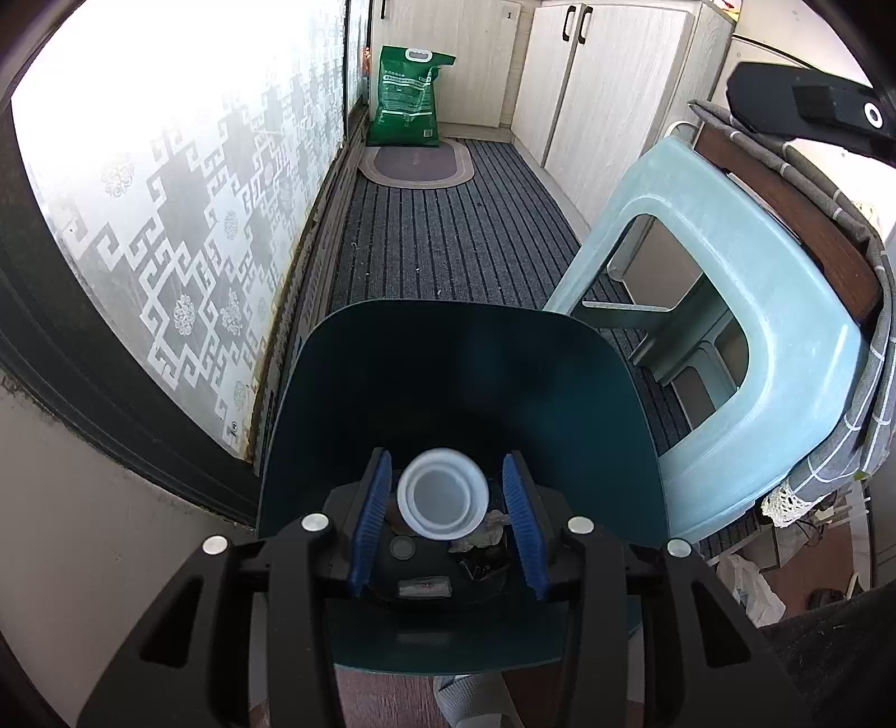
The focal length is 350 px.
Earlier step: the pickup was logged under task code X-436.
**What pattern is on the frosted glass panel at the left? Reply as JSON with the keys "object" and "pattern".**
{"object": "frosted glass panel", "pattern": "geometric fretwork with small flowers"}

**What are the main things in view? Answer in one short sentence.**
A gripper holding a white round item over a dark bin, with a light blue stool, a green bag, a floor mat, pale cabinets and a patterned glass panel around it.

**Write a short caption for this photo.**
Gripper holding a white item over a bin

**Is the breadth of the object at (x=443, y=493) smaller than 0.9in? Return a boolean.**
False

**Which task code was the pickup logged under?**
X-436

